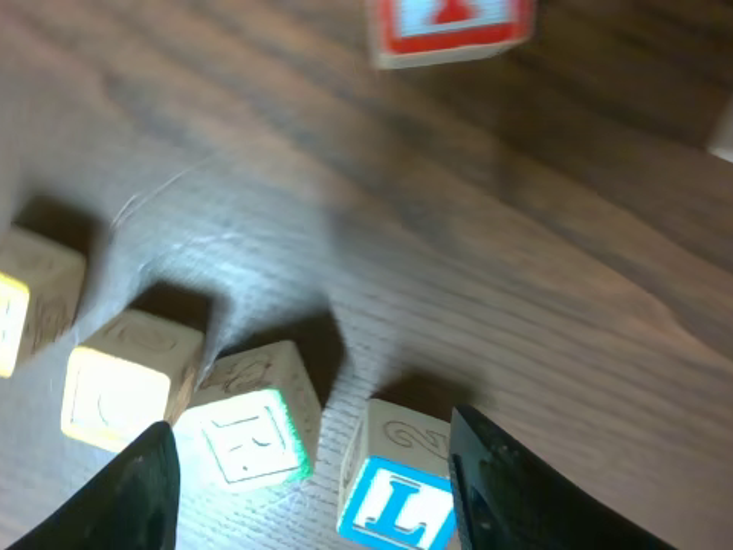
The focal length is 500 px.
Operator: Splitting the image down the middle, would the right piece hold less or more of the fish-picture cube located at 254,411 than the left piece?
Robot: less
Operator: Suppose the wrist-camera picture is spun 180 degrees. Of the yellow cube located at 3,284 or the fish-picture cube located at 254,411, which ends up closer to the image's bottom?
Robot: the yellow cube
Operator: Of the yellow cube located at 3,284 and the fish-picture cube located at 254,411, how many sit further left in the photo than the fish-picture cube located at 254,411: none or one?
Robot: one
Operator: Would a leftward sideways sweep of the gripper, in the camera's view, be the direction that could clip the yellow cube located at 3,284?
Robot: yes
